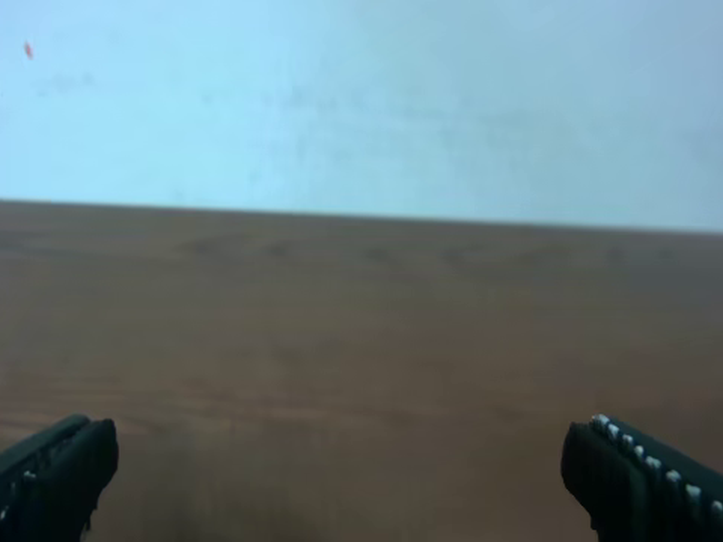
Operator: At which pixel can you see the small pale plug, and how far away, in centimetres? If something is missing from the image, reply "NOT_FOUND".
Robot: NOT_FOUND
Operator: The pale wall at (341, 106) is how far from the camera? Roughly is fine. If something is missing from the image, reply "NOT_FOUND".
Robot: The scene depth at the pale wall at (341, 106) is 57 cm.
